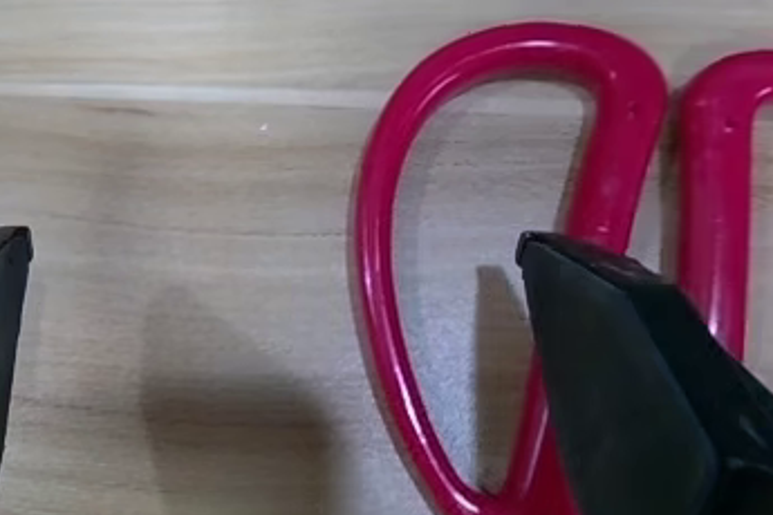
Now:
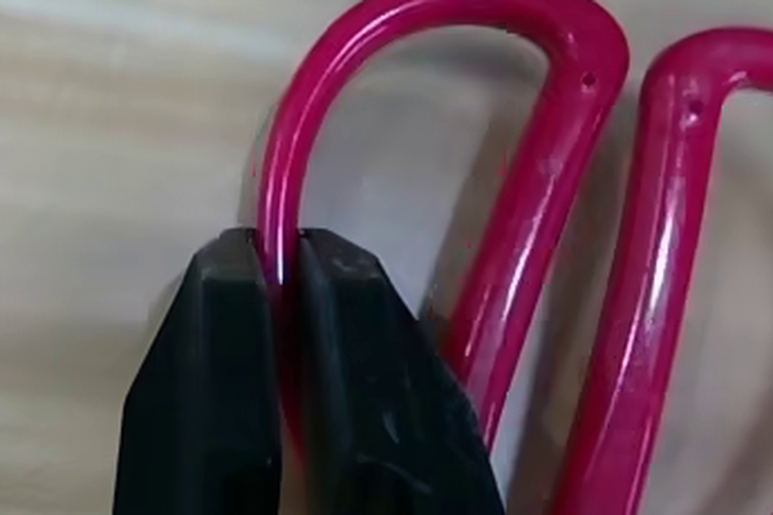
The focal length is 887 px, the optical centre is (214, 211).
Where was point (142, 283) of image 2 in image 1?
[318, 339]
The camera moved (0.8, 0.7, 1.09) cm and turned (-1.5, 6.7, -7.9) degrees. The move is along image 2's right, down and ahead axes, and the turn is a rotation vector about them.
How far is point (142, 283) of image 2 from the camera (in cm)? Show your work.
Match in image 1: (318, 339)
Lens distortion: small
Corrected for the turn = (318, 339) rotated by (1.5, -6.7, 7.9) degrees = (197, 321)
Shift in x = 197 - 142 = 55 px
Pixels from centre = 197 - 214 = -17 px
Depth = (focal length * move right - pixels from centre * move ahead) / shift = (887 * 0.8 - (-17) * 1.09) / 55 = (709.6 - (-18.53)) / 55 = 728.13 / 55 = 13.2 cm
